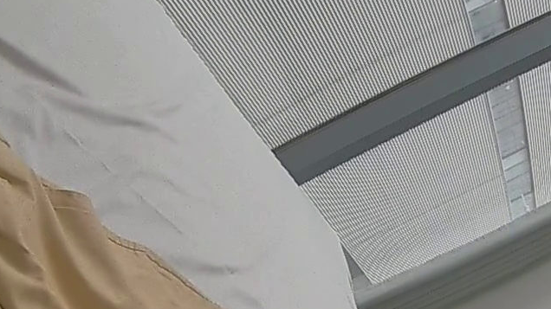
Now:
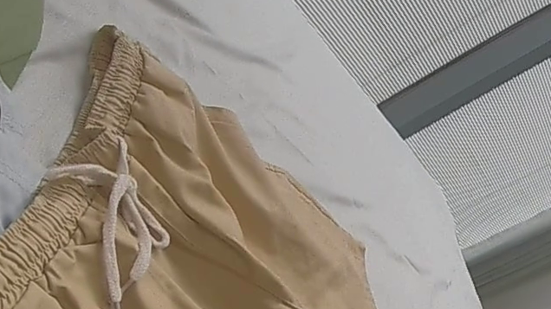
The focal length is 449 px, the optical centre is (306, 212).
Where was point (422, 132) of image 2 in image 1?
[324, 175]
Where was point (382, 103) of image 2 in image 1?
[281, 147]
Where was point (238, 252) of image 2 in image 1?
out of view
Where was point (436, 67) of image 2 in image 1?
[335, 114]
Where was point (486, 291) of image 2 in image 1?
out of view
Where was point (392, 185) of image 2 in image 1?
[278, 240]
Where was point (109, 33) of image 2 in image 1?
out of view
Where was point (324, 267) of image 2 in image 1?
out of view
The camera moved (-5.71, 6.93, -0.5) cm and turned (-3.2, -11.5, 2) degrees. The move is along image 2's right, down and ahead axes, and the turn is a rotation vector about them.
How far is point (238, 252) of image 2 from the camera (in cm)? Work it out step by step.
Match in image 1: out of view, so can't triangulate
Estimated depth ≈ 34.9 cm
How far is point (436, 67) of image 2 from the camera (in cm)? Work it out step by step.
Match in image 1: (335, 114)
Lens distortion: too large to triangulate
Estimated depth ≈ 151.1 cm
